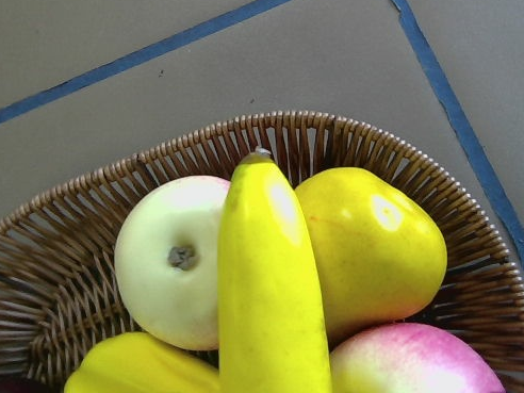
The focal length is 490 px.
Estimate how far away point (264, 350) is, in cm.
16.8
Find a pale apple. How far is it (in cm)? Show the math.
Pixel: (165, 248)
Edges: (163, 340), (174, 180)
Size in pixels = √((174 − 163)² + (340 − 180)²) = 160 px
Real size ≈ 7.1 cm
Distance = focal length × real size ÷ size in pixels = 490 × 7.1 ÷ 160 = 21.7 cm
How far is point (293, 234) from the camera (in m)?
0.18
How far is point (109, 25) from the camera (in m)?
0.34
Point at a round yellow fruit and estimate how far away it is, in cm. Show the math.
Pixel: (378, 246)
Edges: (359, 168), (393, 320)
Size in pixels = √((393 − 359)² + (320 − 168)²) = 156 px
Real size ≈ 6.7 cm
Distance = focal length × real size ÷ size in pixels = 490 × 6.7 ÷ 156 = 21.0 cm
